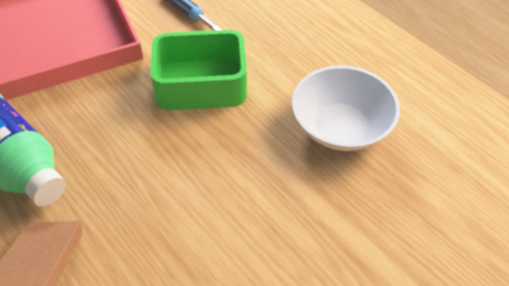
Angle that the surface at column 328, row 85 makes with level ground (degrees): 56
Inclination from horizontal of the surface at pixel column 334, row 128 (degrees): 0
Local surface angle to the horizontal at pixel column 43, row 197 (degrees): 90
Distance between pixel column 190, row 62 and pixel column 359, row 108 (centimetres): 18.3
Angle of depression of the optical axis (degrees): 53
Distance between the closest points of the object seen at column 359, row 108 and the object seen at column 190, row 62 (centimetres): 4.9
